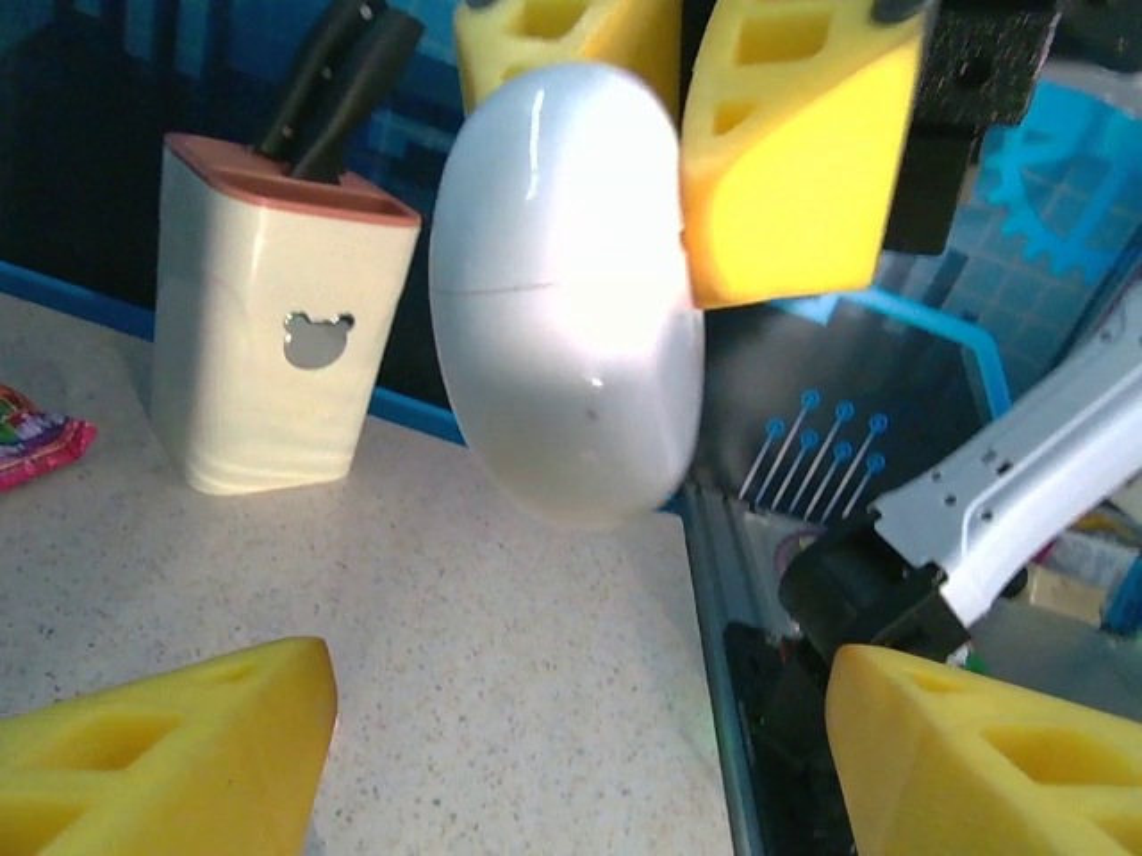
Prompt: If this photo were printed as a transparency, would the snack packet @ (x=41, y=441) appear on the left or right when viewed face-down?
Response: right

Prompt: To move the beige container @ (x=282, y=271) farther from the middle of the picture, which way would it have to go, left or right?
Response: left

